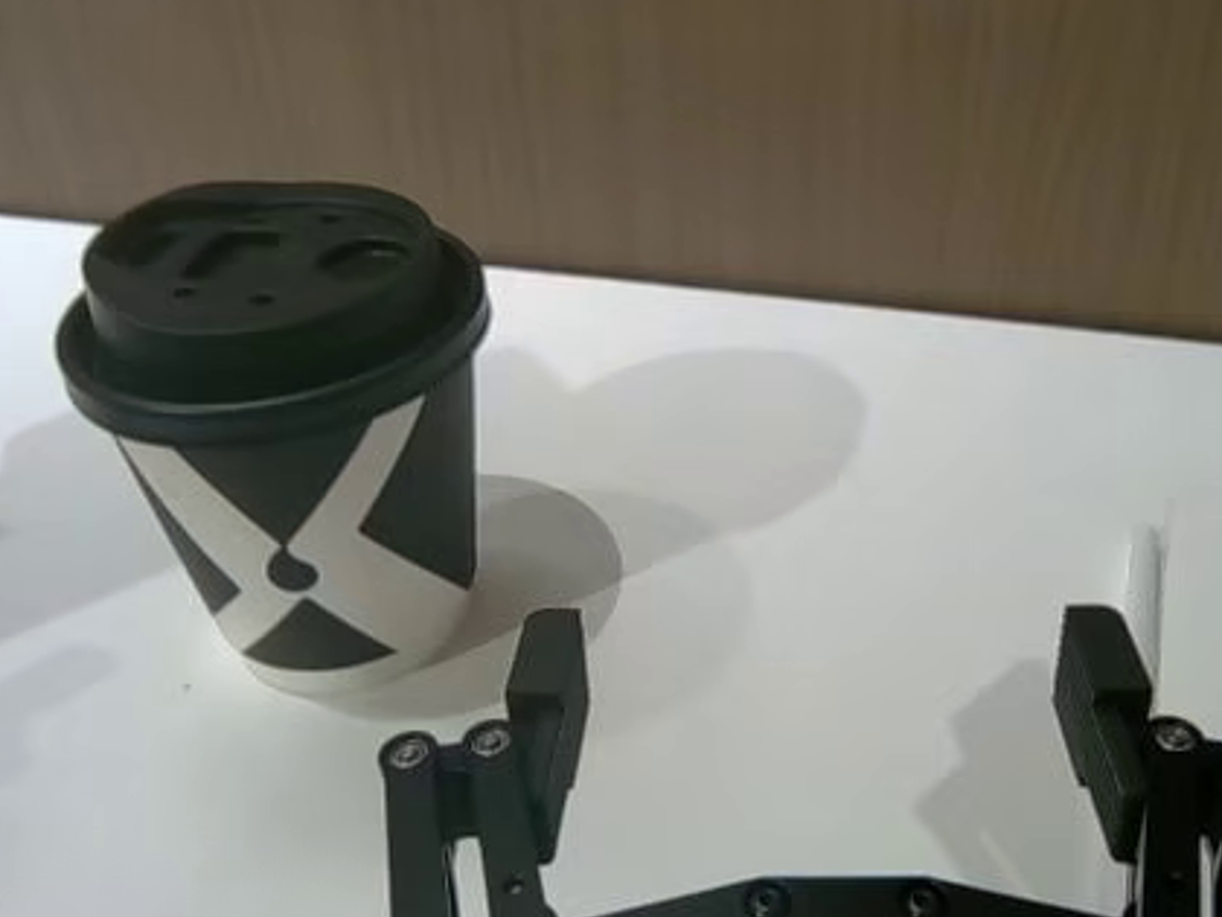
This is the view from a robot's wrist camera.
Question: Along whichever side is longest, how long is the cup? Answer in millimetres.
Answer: Approx. 115 mm.

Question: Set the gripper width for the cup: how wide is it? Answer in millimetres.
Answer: Approx. 75 mm.

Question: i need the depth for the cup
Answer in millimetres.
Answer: Approx. 219 mm.

